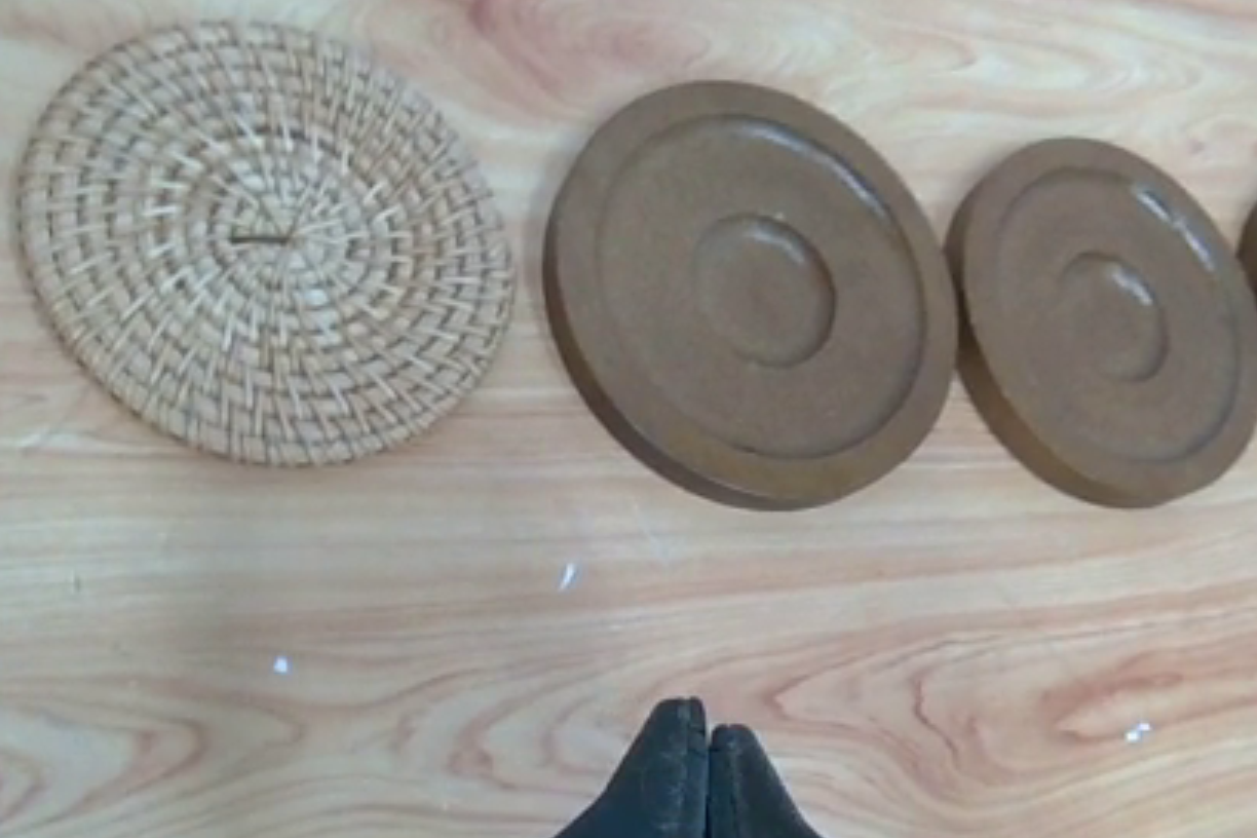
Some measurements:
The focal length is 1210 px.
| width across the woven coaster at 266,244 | 102 millimeters |
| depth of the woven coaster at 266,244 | 254 millimeters |
